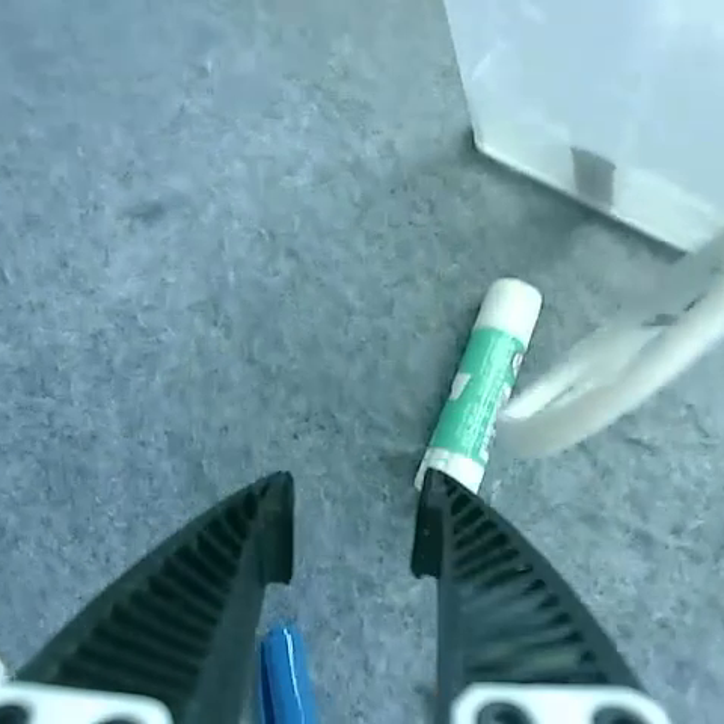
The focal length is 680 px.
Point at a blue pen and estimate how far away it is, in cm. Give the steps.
Location: (284, 681)
Edges: (261, 673), (308, 673)
Apparent span = 308 - 261 = 47 px
Actual span ≈ 1.3 cm
Depth = focal length · actual span / apparent span = 680 · 1.3 / 47 = 18.8 cm
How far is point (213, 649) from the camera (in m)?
0.09
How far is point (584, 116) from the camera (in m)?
0.23
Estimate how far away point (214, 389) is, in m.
0.24
